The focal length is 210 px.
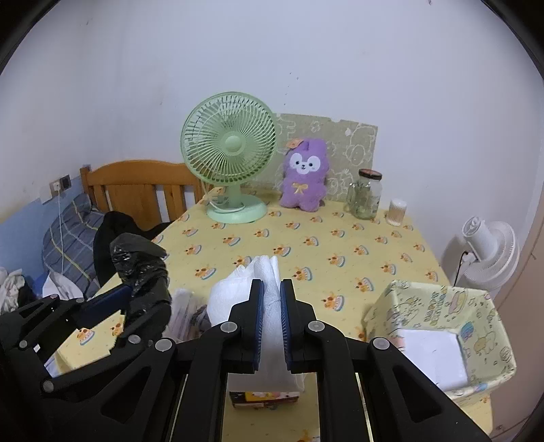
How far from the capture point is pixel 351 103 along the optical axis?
521mm

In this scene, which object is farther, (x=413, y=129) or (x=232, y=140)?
(x=413, y=129)

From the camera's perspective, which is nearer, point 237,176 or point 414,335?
point 414,335

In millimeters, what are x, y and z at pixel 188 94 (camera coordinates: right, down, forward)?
(-297, -503, 597)

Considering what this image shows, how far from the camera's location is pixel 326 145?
0.61m

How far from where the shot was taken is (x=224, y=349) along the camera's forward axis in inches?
2.69

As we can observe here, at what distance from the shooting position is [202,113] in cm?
35.9

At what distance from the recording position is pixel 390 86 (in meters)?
0.45

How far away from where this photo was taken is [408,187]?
1.968ft

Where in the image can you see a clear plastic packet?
(185, 316)

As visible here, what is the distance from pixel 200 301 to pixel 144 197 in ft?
2.47

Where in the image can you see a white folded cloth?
[265,271]

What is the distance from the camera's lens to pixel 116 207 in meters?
0.92

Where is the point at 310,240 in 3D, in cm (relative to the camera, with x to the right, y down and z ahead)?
(9.3, 1.6, 47.8)

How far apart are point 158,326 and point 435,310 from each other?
32.4 cm

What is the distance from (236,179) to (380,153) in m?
0.47

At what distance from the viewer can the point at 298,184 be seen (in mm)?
586

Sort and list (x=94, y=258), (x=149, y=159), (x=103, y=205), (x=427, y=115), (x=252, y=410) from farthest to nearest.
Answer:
1. (x=103, y=205)
2. (x=149, y=159)
3. (x=94, y=258)
4. (x=427, y=115)
5. (x=252, y=410)

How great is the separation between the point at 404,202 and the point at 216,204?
553 mm
